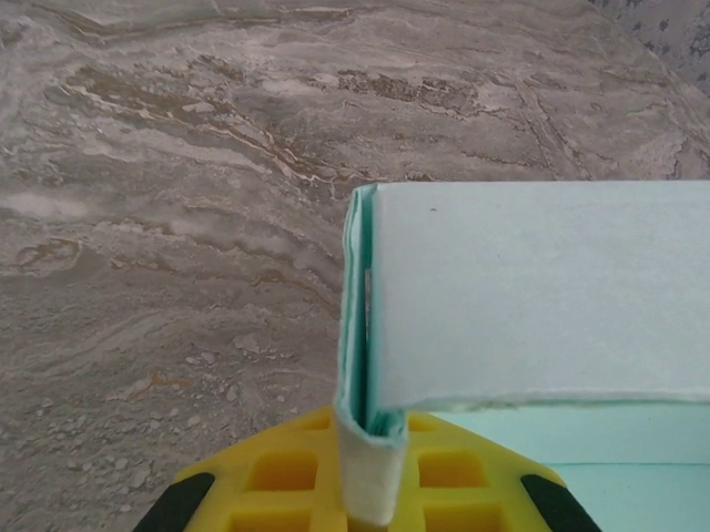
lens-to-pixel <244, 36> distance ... 292 mm
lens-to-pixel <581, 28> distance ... 516 mm
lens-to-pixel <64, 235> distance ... 176 mm
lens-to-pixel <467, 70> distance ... 363 mm
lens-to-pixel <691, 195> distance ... 62 mm
